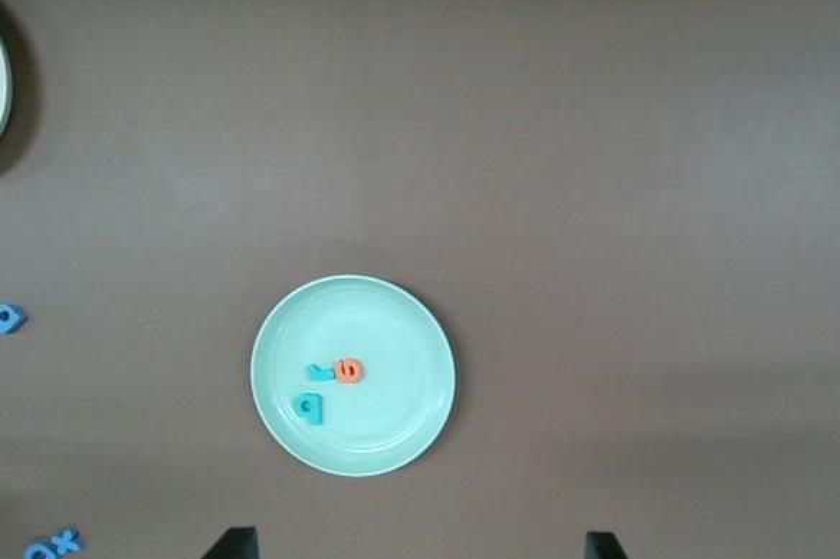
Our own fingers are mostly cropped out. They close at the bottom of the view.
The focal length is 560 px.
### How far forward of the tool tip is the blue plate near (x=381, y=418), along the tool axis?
394 mm

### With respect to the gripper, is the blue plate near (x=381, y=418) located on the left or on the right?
left

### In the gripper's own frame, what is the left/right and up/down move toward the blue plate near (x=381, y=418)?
68 mm left / 64 mm down

